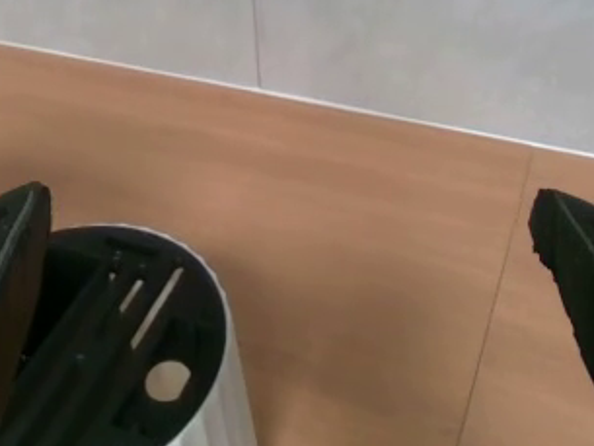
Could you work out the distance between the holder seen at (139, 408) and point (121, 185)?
43.2 centimeters.
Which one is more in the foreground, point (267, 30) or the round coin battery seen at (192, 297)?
No round coin battery visible.
